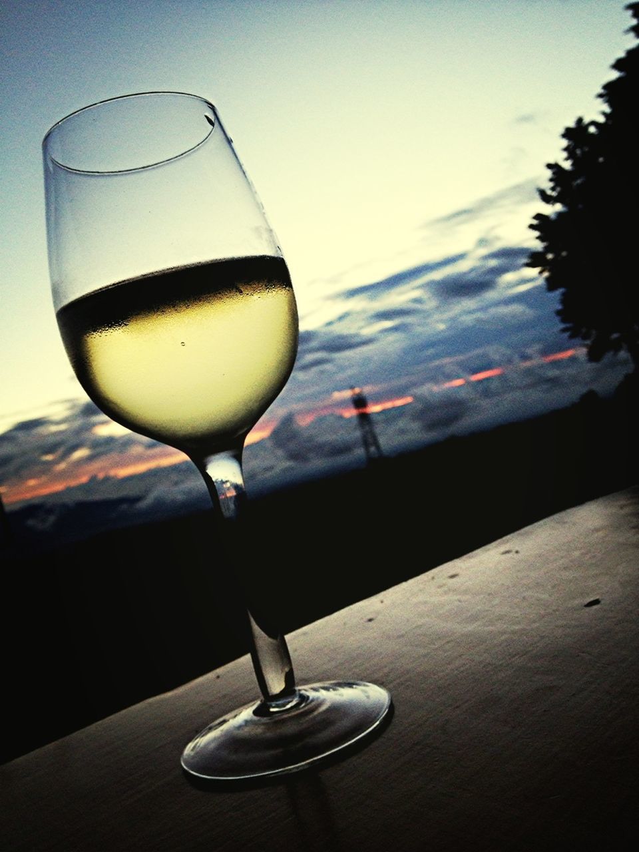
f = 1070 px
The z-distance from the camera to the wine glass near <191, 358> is 31 cm.
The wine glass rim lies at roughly 33 cm from the camera.
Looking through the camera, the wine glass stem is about 31 cm away.
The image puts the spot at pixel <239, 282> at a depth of 31 cm.
